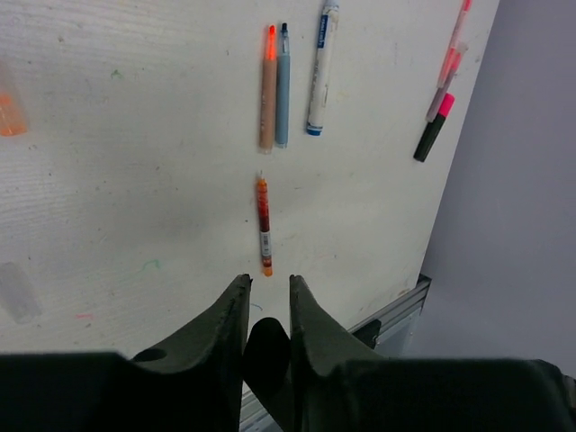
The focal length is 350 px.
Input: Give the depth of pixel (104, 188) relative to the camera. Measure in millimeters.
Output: Approximately 244 mm
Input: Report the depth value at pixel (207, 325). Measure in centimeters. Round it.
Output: Approximately 9 cm
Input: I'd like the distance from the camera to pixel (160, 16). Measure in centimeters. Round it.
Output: Approximately 23 cm
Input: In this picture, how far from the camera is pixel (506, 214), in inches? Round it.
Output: Approximately 25 in
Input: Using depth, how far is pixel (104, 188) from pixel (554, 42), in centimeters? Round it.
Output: Approximately 67 cm
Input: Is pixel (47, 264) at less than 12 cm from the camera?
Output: Nope
